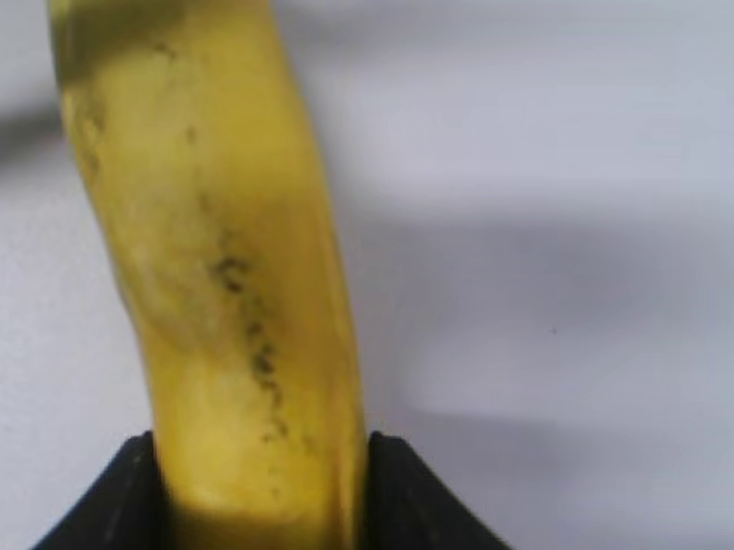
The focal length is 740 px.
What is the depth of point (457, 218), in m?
0.144
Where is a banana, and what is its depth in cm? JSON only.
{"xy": [185, 119], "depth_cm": 9.5}
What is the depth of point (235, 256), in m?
0.095
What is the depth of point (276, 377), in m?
0.096
